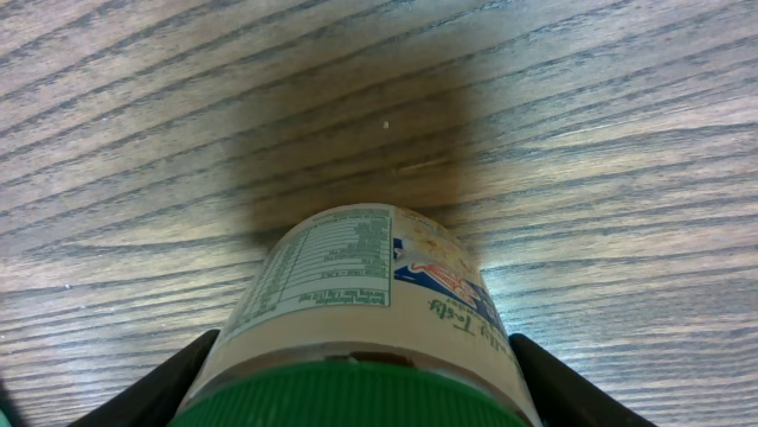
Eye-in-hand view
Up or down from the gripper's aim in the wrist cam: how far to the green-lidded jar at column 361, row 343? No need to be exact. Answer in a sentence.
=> It's 26 millimeters up.
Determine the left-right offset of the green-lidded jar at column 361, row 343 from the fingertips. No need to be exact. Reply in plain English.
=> Roughly 2 millimeters left for the green-lidded jar at column 361, row 343.
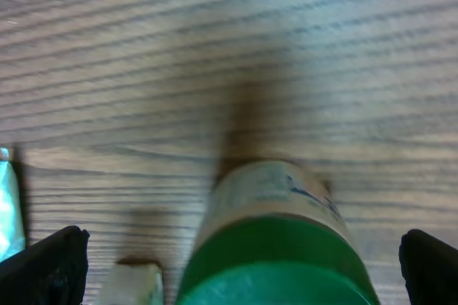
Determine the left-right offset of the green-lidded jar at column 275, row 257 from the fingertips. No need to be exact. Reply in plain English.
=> Roughly 6 millimeters right for the green-lidded jar at column 275, row 257.
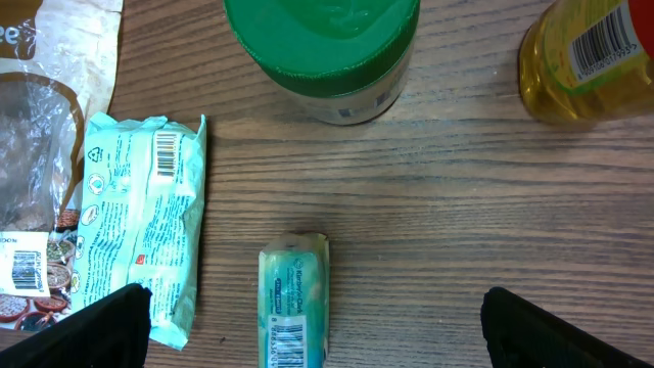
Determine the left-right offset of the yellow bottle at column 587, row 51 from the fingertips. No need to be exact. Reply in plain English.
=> Roughly 96 millimeters right for the yellow bottle at column 587, row 51.
